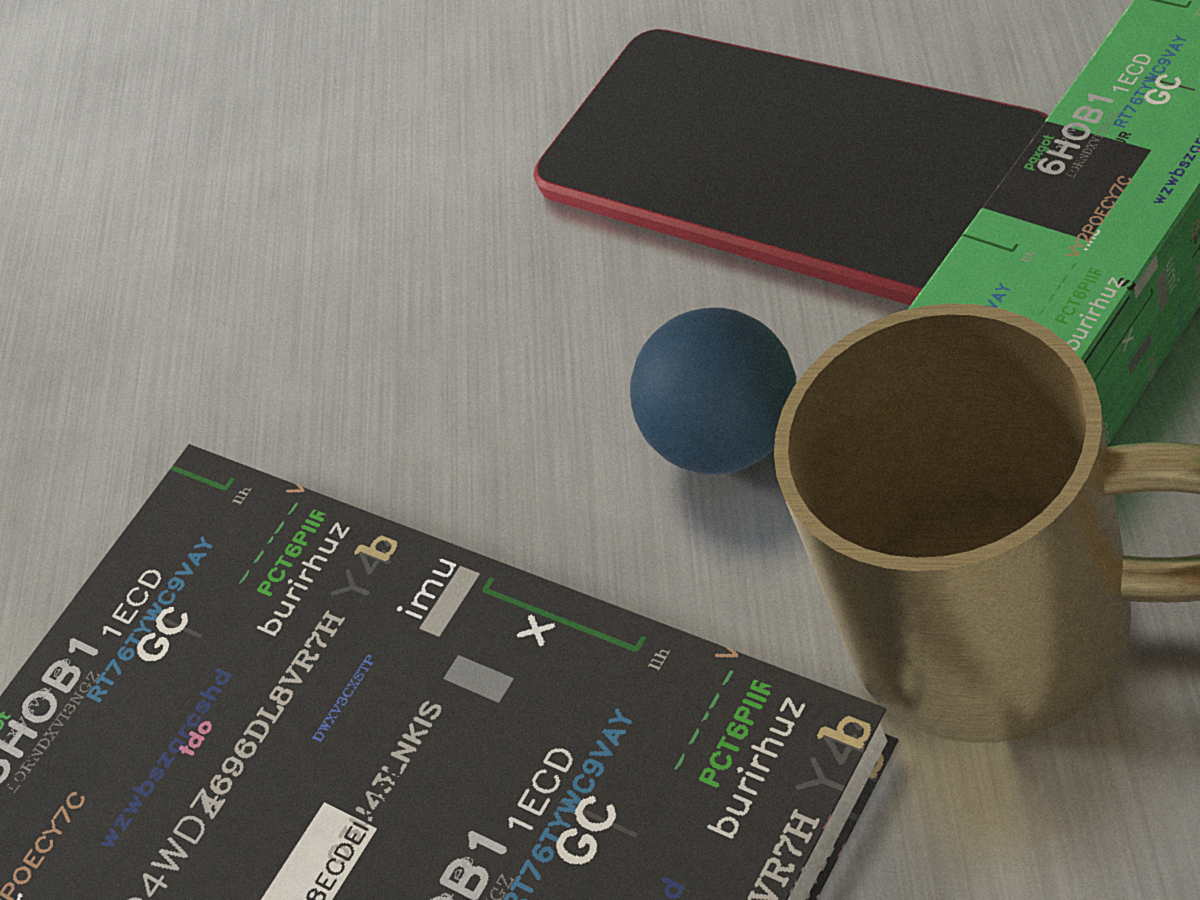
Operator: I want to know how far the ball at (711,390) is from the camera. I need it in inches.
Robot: 17.2 inches
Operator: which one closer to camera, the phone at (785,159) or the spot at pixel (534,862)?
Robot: The spot at pixel (534,862)
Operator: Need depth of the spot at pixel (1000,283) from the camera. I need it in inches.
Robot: 16.8 inches
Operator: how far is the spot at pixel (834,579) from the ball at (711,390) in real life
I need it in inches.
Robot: 3.2 inches
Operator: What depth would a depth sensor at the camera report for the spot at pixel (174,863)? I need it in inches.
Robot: 17.1 inches
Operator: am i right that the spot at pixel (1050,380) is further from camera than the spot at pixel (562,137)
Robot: No
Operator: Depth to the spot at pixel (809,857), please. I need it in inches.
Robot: 15.2 inches
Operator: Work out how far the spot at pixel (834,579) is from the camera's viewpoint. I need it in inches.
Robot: 14.6 inches
